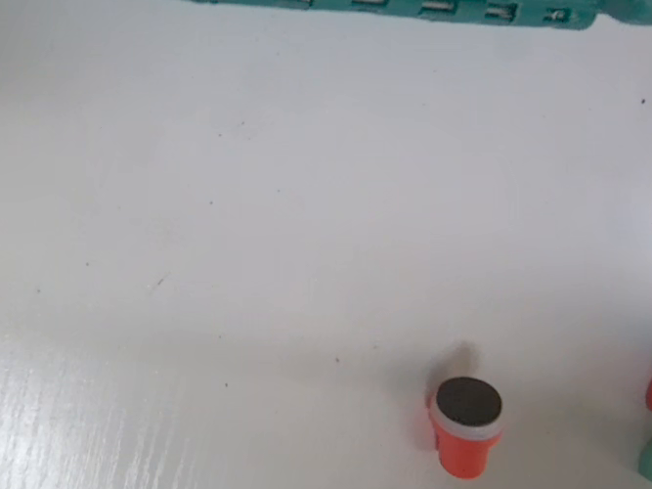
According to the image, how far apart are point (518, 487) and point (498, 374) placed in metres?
0.07

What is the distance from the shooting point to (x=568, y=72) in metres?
0.29

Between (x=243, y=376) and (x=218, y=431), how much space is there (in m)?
0.02

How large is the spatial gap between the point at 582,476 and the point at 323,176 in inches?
9.32

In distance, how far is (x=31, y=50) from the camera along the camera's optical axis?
0.15 meters

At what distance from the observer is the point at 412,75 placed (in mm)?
236

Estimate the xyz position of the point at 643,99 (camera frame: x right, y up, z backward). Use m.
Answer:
(0.126, 0.057, -0.323)

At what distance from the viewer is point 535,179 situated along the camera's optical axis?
291 millimetres

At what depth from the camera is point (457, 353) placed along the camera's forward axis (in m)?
0.29

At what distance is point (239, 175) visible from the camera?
0.660 feet

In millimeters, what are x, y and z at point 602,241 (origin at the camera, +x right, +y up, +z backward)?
(114, 1, -332)

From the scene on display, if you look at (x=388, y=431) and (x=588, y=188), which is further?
(x=588, y=188)

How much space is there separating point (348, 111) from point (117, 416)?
0.386 ft

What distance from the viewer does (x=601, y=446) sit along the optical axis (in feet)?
1.25

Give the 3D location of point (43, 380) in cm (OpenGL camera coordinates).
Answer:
(-8.1, -3.7, -17.5)

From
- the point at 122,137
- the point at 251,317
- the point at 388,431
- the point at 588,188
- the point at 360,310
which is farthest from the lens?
the point at 588,188

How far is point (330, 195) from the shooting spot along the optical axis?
226 millimetres

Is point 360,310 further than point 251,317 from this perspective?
Yes

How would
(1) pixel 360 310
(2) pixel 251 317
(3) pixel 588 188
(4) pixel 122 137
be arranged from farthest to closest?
(3) pixel 588 188
(1) pixel 360 310
(2) pixel 251 317
(4) pixel 122 137

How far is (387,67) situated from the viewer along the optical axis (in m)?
0.23

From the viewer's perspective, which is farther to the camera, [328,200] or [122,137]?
[328,200]

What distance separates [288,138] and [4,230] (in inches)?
3.63

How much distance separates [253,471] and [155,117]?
0.12 m
